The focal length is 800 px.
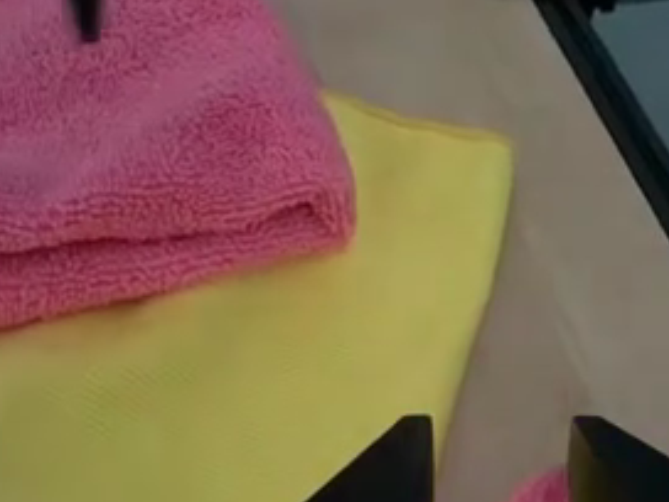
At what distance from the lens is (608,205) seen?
11.50 inches

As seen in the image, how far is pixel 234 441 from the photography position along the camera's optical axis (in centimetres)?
22.5

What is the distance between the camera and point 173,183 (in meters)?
0.24

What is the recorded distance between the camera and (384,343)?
0.25m

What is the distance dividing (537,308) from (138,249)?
129mm

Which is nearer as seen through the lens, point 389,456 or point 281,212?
point 389,456

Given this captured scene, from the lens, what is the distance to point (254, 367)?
0.784 ft

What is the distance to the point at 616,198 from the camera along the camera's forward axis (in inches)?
11.56

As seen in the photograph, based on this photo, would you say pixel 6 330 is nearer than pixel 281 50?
Yes

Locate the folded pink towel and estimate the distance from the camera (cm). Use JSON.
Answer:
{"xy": [82, 119], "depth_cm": 26.5}

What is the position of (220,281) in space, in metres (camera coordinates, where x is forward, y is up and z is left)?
(0.253, -0.010, 0.034)

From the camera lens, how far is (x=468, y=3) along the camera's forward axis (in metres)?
0.35

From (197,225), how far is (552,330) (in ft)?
0.39

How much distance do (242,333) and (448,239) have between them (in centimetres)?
7.8

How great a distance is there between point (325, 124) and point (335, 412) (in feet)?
0.30

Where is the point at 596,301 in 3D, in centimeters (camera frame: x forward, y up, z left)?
(26.7, -1.7, -9.1)

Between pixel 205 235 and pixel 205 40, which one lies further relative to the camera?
pixel 205 40

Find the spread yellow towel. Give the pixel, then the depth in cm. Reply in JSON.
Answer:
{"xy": [18, 451], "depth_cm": 21.5}

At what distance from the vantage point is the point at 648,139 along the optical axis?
0.31 meters
